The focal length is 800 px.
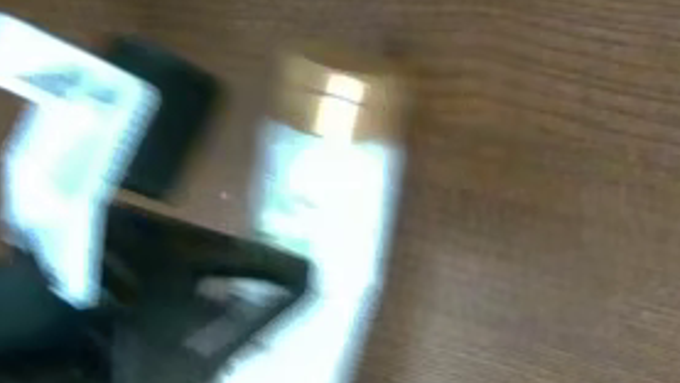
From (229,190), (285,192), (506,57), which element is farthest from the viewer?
(229,190)

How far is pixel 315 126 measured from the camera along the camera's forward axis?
0.339 m

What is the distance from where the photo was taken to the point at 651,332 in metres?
0.281

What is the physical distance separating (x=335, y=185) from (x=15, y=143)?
242 mm

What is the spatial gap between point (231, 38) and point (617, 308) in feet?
0.704

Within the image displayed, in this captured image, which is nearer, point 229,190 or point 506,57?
point 506,57

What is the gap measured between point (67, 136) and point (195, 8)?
0.170 meters

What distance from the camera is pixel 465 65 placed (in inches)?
12.39

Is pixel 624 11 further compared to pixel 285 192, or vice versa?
pixel 285 192

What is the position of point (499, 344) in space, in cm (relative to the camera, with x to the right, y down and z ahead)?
(6.3, 6.0, 31.6)

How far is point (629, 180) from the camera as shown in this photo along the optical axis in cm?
28.1

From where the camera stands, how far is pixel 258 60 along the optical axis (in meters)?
0.374

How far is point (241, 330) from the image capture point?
0.993 ft

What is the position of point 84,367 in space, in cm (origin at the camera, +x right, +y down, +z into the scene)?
(-7.8, 5.3, 25.0)

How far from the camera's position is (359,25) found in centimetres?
34.1

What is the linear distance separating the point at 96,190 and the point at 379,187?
0.132 m

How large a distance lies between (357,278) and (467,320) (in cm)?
5.5

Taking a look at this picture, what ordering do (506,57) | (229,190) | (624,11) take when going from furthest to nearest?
(229,190), (506,57), (624,11)

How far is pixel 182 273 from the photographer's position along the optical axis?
0.269m

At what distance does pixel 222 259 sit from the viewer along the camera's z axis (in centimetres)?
29.5

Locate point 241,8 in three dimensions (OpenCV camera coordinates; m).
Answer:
(-0.046, -0.087, 0.378)

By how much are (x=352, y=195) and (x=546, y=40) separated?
0.338ft

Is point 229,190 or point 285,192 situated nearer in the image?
point 285,192
